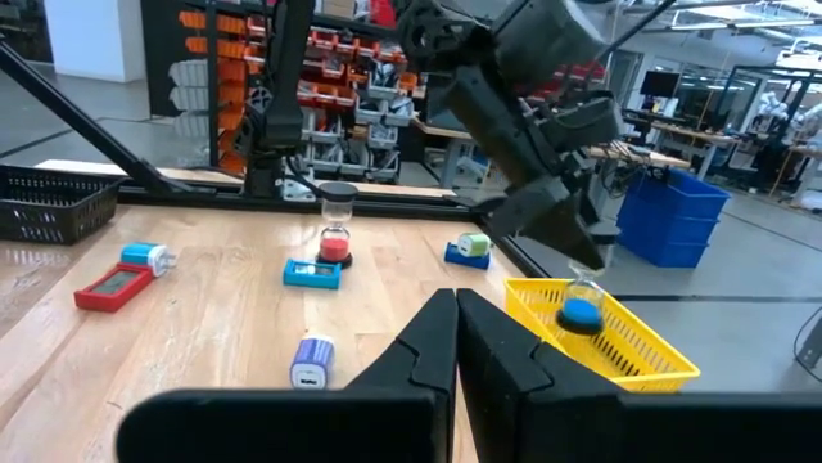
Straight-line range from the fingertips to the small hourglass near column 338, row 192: sixteen inches.
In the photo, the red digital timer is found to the left of the gripper.
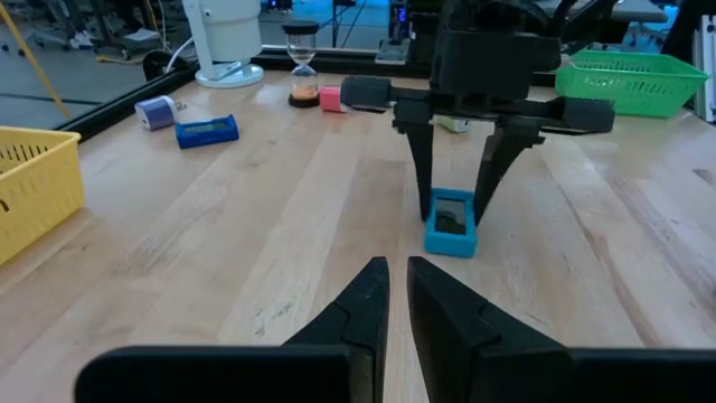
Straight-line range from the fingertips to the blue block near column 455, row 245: six inches.
